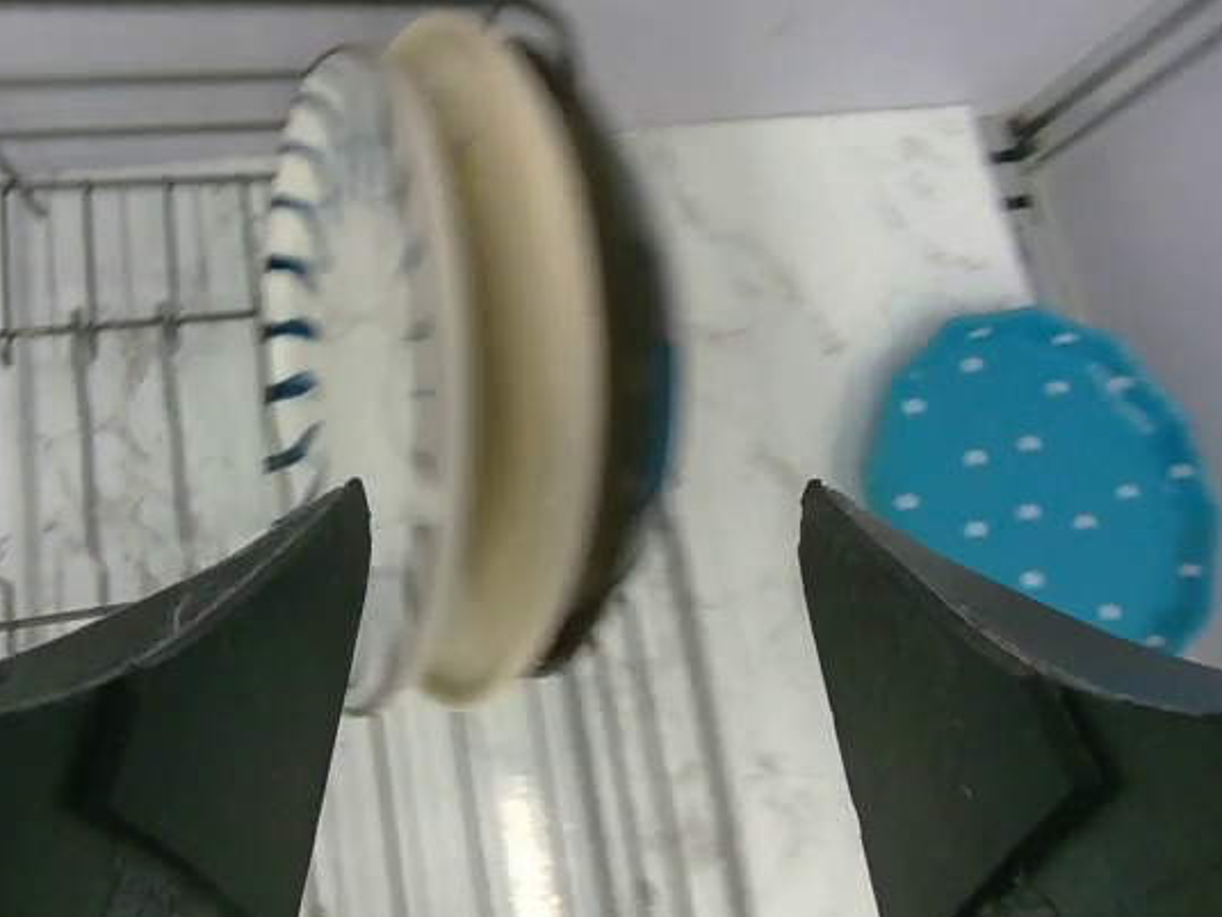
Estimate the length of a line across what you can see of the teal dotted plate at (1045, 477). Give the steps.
Real span ~ 19.1 cm
Edge pixels: (886, 383), (1220, 533)
Span in the image = sqrt((1220 - 886)**2 + (533 - 383)**2) = 366 px
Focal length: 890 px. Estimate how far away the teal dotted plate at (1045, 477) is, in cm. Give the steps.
Depth = focal length * real span / span in the image = 890 * 19.1 / 366 = 46.4 cm
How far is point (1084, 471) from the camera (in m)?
0.454
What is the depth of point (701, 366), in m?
0.431
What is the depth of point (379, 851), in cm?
34.5
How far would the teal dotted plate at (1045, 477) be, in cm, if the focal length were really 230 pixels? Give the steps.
Depth = focal length * real span / span in the image = 230 * 19.1 / 366 = 12.0 cm
